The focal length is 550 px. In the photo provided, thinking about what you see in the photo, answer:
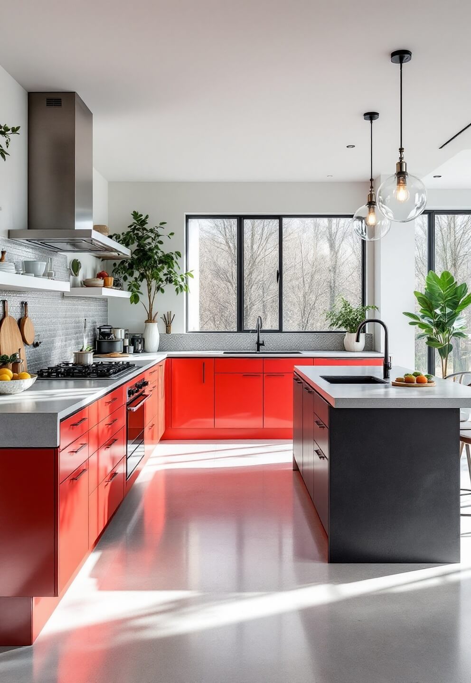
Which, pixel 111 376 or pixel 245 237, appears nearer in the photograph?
pixel 111 376

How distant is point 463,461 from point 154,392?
9.39ft

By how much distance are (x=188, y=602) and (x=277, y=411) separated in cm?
331

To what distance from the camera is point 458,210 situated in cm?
660

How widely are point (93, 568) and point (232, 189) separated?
457 cm

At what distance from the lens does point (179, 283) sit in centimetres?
615

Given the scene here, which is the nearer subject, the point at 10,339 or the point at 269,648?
the point at 269,648

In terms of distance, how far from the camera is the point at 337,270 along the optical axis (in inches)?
252

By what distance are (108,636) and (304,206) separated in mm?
5078

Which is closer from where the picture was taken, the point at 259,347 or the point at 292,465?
the point at 292,465

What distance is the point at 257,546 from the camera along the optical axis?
3.12m

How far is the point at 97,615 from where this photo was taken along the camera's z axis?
237 cm

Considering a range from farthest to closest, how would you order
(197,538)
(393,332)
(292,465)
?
(393,332), (292,465), (197,538)

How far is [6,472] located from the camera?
2.16 metres

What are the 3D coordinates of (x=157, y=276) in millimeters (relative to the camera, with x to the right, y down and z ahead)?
(-850, -715, 5984)

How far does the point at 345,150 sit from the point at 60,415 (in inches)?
152

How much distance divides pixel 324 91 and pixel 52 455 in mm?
2918

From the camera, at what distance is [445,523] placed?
9.33 ft

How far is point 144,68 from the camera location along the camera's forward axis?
10.9 feet

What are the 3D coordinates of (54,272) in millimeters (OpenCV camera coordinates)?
(-1432, -548, 4332)

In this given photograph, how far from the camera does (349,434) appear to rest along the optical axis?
287 centimetres

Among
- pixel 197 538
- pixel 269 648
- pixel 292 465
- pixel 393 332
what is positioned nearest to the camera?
pixel 269 648

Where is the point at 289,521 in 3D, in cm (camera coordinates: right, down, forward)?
(35, 116, 352)
